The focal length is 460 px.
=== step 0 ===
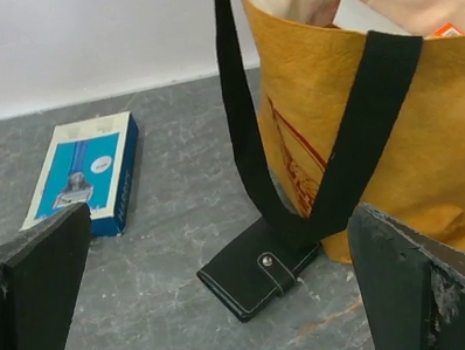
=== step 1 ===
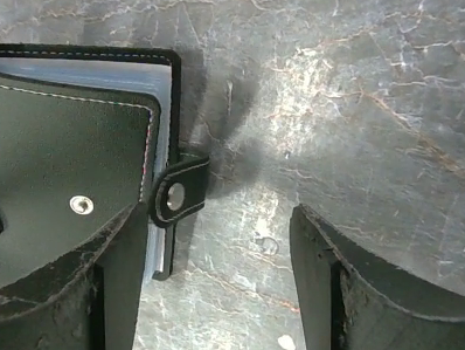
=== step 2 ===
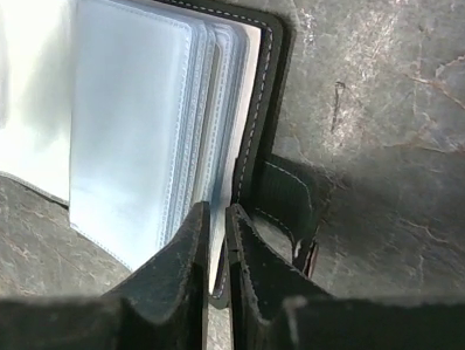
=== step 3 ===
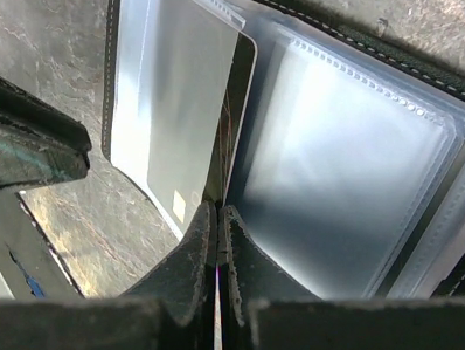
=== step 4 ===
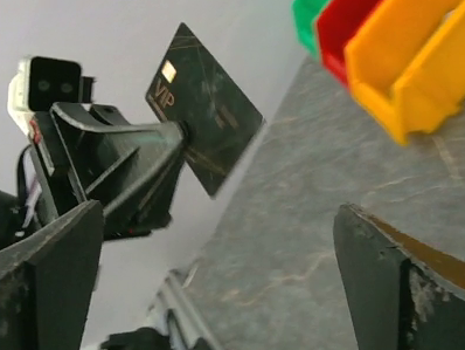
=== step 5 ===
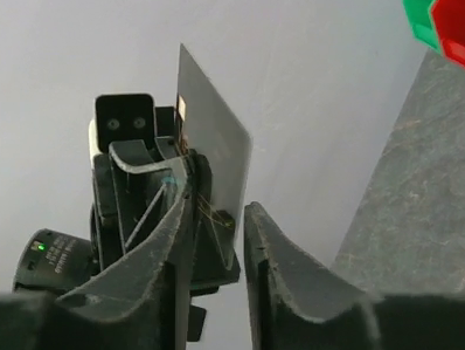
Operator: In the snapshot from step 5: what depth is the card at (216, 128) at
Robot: around 16.4 centimetres
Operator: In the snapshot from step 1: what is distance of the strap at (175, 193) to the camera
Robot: around 16.5 centimetres
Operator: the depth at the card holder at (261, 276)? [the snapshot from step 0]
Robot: around 43.8 centimetres
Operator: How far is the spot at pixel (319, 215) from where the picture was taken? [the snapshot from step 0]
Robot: around 36.0 centimetres
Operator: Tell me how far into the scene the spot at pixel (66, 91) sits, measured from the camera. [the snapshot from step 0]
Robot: around 75.5 centimetres
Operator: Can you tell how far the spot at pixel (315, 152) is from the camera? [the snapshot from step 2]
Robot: around 13.3 centimetres
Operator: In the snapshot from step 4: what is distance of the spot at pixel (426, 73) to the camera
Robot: around 41.1 centimetres
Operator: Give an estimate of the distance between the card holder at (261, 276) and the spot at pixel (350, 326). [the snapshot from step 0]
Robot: around 9.1 centimetres
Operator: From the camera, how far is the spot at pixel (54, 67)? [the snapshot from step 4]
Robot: around 33.9 centimetres
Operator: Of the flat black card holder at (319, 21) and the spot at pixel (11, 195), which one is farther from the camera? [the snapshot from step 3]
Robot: the spot at pixel (11, 195)
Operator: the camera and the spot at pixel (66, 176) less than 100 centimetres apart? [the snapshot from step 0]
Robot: yes
